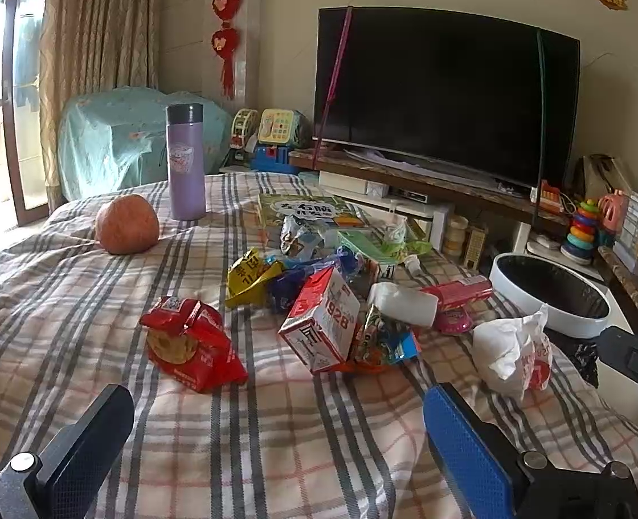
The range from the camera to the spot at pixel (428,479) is 18.1 cm.
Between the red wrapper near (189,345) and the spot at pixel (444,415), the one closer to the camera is the spot at pixel (444,415).
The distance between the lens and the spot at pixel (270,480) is 17.9 cm.
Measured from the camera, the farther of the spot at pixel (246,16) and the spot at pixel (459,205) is the spot at pixel (246,16).
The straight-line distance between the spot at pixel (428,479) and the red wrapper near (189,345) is 18.8 cm.
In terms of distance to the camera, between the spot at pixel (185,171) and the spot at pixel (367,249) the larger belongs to the spot at pixel (185,171).
